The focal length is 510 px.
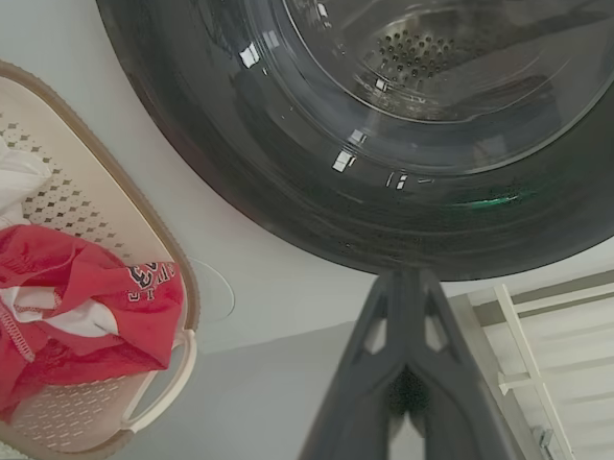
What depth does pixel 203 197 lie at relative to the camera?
0.612 meters

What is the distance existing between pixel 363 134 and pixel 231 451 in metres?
0.558

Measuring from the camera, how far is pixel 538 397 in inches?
78.87

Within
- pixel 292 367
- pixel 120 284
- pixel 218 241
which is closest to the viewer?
pixel 120 284

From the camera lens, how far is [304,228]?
52.9cm

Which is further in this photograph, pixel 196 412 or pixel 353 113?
pixel 196 412

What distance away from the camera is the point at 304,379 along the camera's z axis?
3.396 feet

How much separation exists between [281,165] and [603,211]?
310mm

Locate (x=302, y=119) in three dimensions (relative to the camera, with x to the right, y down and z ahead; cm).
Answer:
(-0.2, -11.0, 51.7)

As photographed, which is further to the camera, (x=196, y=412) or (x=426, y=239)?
(x=196, y=412)

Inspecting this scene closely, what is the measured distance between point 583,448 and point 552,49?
2.322 meters

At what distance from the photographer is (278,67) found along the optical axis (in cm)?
50.5

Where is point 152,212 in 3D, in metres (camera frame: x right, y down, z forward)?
(-0.163, -0.019, 0.592)

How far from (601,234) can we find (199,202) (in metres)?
0.434

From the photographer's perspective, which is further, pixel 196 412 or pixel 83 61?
pixel 196 412

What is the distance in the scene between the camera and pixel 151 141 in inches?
23.22

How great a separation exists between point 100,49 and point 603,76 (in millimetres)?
482

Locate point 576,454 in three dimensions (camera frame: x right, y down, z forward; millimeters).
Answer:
(1251, 1059, 2147)

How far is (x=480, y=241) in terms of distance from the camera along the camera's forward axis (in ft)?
1.551

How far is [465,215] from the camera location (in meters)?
0.475

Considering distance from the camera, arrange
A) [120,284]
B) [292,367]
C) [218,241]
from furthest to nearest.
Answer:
1. [292,367]
2. [218,241]
3. [120,284]

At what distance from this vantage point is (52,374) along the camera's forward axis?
0.475m

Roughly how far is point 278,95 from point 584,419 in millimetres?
2176
